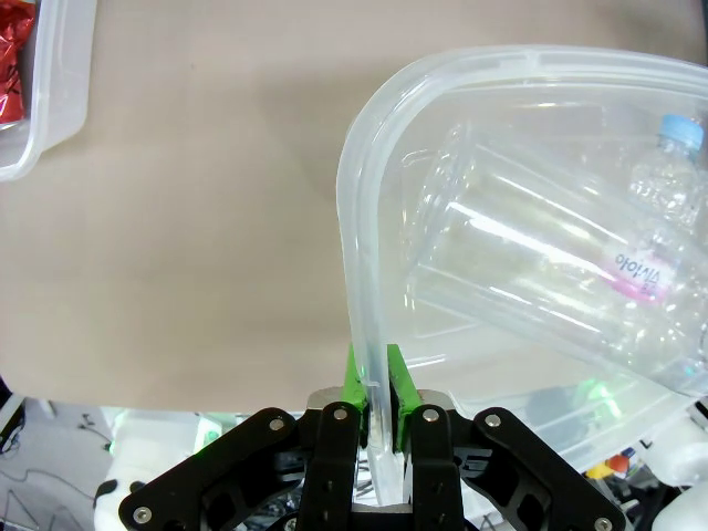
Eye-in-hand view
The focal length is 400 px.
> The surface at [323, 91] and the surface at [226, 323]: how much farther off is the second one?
7.1 cm
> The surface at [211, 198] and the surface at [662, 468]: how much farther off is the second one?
13.1 cm
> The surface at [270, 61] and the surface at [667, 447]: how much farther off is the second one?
17.3 cm
